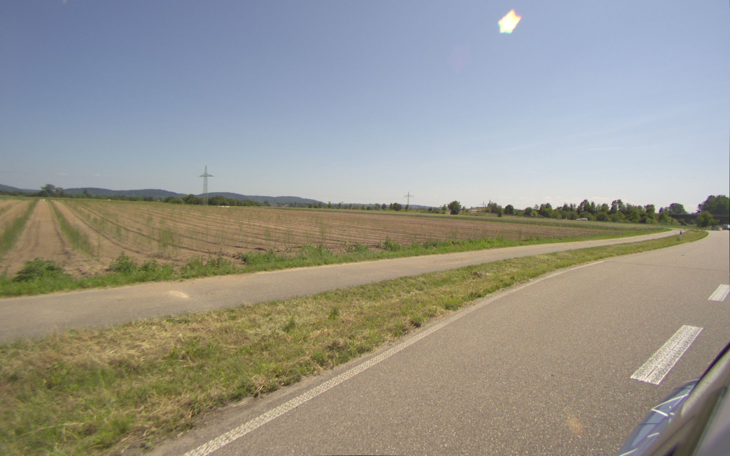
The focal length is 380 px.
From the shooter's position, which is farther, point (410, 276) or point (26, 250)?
point (26, 250)

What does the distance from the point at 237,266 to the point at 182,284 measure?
247cm

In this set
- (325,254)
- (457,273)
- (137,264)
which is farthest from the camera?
(325,254)

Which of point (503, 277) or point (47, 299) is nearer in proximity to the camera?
point (47, 299)

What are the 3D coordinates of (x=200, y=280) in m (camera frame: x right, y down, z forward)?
(-3.66, 1.26, 8.64)

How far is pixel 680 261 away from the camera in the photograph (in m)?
15.5

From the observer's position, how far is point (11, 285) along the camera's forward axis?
22.8 ft

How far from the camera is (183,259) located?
10.5 m

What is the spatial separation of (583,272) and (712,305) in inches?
185

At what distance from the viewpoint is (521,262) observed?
14107mm

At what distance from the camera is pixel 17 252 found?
41.6 ft

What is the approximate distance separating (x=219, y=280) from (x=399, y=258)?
7209 mm

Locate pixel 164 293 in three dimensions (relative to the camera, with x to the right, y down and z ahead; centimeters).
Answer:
(-376, 128, 724)

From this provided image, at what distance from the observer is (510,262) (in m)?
13.7

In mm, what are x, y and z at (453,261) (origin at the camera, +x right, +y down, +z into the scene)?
(3386, 1312, 13713)

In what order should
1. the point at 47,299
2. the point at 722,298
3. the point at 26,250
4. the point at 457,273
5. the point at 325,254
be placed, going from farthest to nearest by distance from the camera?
1. the point at 26,250
2. the point at 325,254
3. the point at 457,273
4. the point at 722,298
5. the point at 47,299

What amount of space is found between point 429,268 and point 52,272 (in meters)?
9.33

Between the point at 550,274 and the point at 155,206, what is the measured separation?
224ft

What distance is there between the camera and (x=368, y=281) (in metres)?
9.10

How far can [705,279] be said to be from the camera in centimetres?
1052

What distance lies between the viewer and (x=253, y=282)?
340 inches

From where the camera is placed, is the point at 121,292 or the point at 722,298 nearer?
the point at 121,292

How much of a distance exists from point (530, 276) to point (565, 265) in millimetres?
3653
